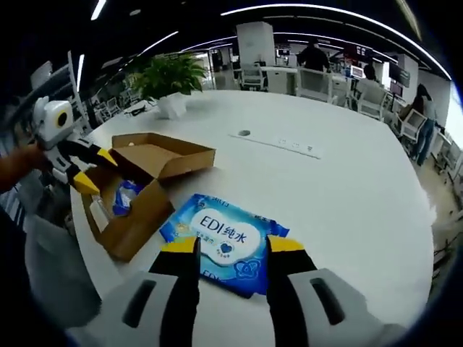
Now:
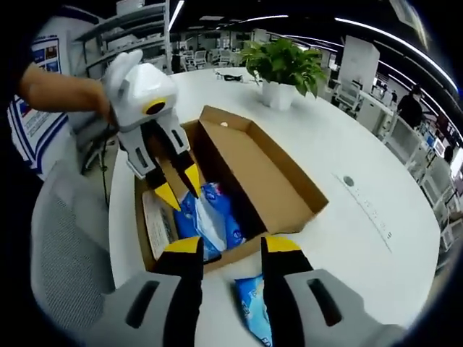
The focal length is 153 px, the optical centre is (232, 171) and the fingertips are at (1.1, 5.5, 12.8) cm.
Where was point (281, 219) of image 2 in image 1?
[162, 169]
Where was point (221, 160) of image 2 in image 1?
[129, 163]
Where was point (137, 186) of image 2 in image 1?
[84, 202]
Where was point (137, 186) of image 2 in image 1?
[84, 203]
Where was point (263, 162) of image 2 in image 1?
[162, 153]
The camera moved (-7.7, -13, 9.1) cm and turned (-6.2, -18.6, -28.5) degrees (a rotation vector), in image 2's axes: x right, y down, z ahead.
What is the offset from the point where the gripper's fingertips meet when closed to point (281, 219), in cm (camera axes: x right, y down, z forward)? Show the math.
In image 1: (162, 169)
Lens distortion: small
Corrected for the turn = (162, 169) rotated by (6.2, 18.6, 28.5) degrees = (226, 134)
Shift in y = 134 - 219 = -85 px
Pixels from centre = 134 - 171 = -37 px
Depth = (focal length * move down - pixels from centre * move ahead) / shift = (153 * (-13) - (-37) * 9.1) / (-85) = (-1989 - (-336.7)) / (-85) = -1652.3 / (-85) = 19.4 cm
Right of the camera: about 6.7 cm
Down from the camera: about 6.5 cm
Offset = (right, down, depth) - fingertips = (6.7, 6.5, 19.4) - (1.1, 5.5, 12.8) = (5.6, 1.0, 6.6) cm
Between the fingers? no
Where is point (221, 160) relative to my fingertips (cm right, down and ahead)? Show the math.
In image 1: (129, 163)
Lens distortion: too large to triangulate
Depth: about 26.4 cm
Right of the camera = (x - centre x) * depth / focal length = (221 - 232) * 26.4 / 153 = -1.9 cm
Down from the camera = (y - centre y) * depth / focal length = (160 - 171) * 26.4 / 153 = -1.9 cm
Offset = (right, down, depth) - fingertips = (-1.9, -1.9, 26.4) - (1.1, 5.5, 12.8) = (-3.0, -7.4, 13.6) cm
Between the fingers? no
